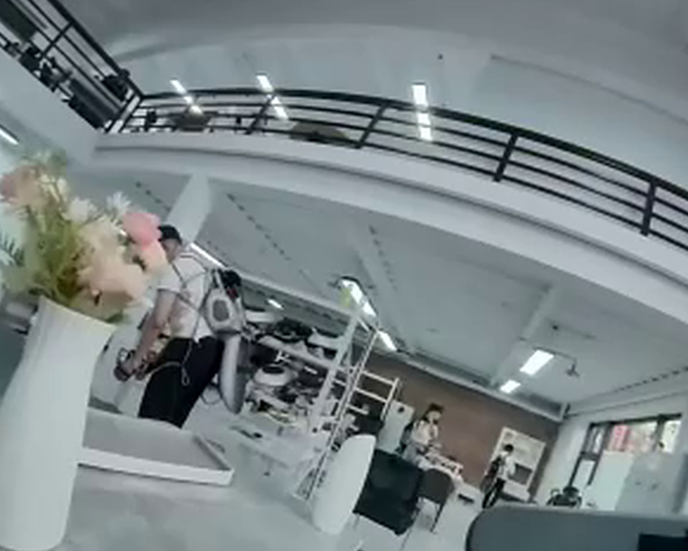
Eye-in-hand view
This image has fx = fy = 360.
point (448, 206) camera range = 2.9 metres
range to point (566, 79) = 3.6 metres
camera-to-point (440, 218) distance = 2.8 metres
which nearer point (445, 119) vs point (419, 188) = Point (419, 188)
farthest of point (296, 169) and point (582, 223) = Point (296, 169)
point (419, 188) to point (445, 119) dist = 1.2 metres
